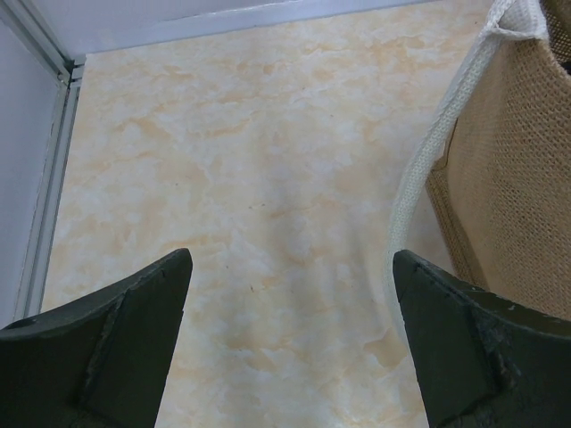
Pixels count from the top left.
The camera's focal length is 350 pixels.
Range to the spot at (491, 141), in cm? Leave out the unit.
21.0
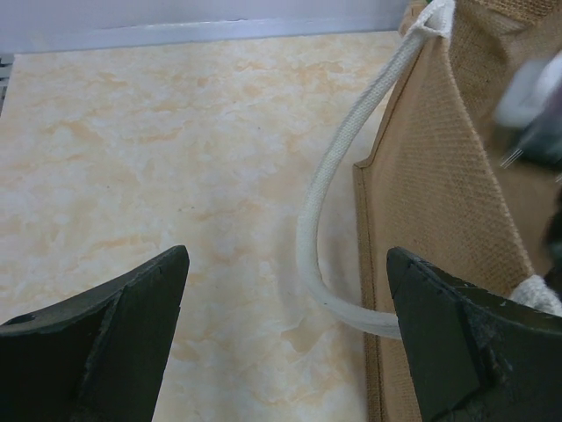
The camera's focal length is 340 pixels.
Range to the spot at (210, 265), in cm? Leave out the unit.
36.4
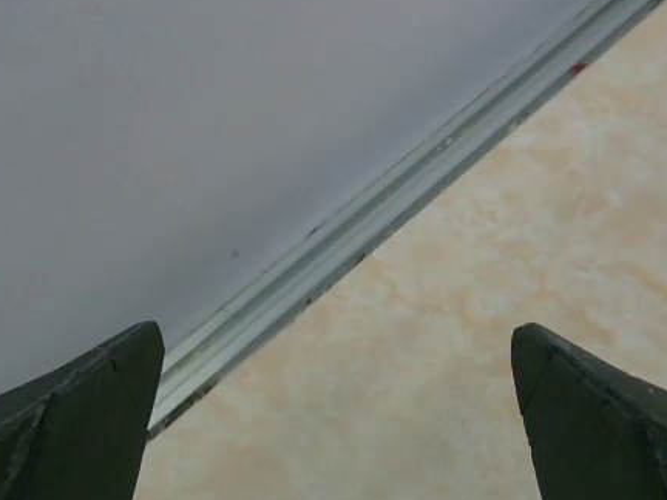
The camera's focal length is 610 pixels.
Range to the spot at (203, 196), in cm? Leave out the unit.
36.3
